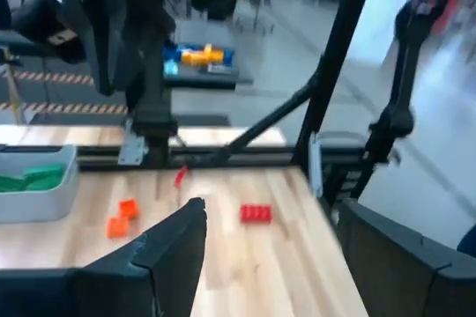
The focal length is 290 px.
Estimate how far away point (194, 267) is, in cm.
8.8
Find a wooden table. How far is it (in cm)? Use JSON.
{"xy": [254, 259], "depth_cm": 52.6}
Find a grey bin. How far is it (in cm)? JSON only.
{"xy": [17, 183], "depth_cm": 55.5}
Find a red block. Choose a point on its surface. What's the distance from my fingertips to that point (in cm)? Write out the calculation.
Where the fingertips would meet: pixel (273, 211), depth ≈ 11.0 cm
Red block: pixel (256, 212), depth ≈ 59.1 cm
Ahead = object depth - fingertip depth = 59.1 - 11.0 = 48.1 cm
Right of the fingertips ≈ 0.8 cm
Down from the fingertips ≈ 8.7 cm
Total distance = √(ahead² + right² + down²) = √(48.1² + 0.8² + 8.7²) = 48.9 cm
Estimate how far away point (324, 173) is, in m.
0.784
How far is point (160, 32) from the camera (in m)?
0.239
